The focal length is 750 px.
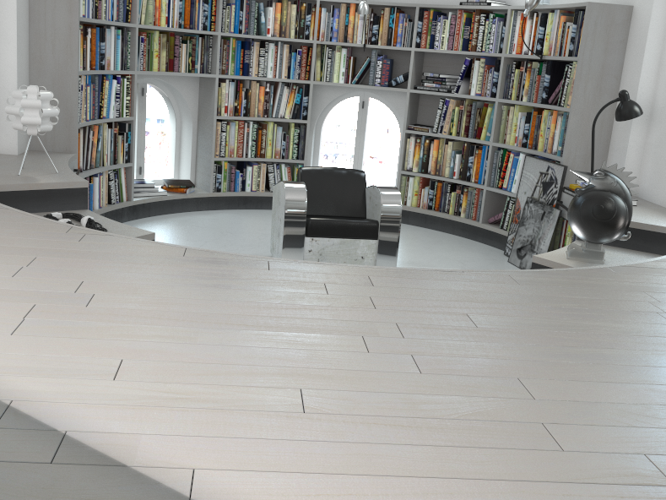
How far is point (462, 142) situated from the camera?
7.08m

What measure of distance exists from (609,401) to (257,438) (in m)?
0.97

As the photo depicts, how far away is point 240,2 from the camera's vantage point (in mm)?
6804

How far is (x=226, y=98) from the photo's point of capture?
6958 mm

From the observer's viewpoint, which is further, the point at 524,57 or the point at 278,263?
the point at 524,57

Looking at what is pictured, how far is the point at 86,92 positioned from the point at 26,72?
489 millimetres

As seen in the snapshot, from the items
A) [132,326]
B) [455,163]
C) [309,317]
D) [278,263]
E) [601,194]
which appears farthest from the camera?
[455,163]

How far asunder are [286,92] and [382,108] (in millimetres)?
25246

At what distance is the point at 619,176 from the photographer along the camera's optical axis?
4171 mm

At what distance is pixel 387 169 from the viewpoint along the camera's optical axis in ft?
107

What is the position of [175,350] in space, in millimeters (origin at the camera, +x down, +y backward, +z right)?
(279, -2081, -441)

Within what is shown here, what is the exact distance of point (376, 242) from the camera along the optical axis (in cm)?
520

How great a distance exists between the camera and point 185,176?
733 centimetres

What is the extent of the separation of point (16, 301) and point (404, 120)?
5.24 metres

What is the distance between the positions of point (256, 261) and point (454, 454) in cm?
152

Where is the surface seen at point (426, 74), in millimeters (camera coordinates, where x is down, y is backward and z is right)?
(-1647, -7038, 879)

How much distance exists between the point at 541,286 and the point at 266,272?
3.62ft

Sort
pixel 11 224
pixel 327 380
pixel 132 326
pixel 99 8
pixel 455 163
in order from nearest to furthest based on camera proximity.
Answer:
pixel 327 380, pixel 132 326, pixel 11 224, pixel 99 8, pixel 455 163

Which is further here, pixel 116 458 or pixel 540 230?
pixel 540 230

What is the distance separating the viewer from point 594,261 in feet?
13.9

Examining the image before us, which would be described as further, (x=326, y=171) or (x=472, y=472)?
(x=326, y=171)

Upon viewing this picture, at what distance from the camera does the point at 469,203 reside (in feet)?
22.7

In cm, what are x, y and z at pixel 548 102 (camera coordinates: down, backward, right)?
(-119, -612, 174)
